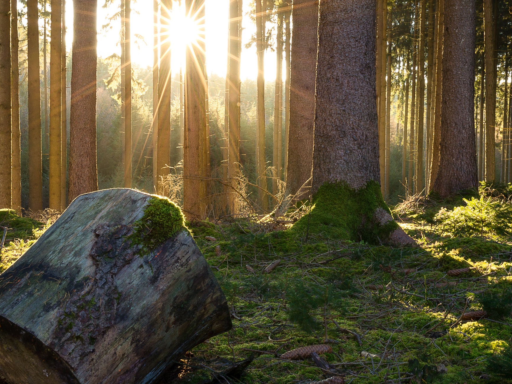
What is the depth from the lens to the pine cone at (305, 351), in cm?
288.1
